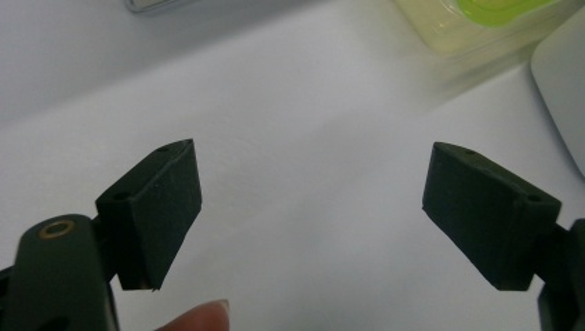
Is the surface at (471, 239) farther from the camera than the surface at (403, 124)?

no

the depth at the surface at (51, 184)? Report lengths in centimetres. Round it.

approx. 16 cm

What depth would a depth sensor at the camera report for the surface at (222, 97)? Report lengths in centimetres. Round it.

approx. 19 cm

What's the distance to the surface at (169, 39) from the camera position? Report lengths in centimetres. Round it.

approx. 20 cm

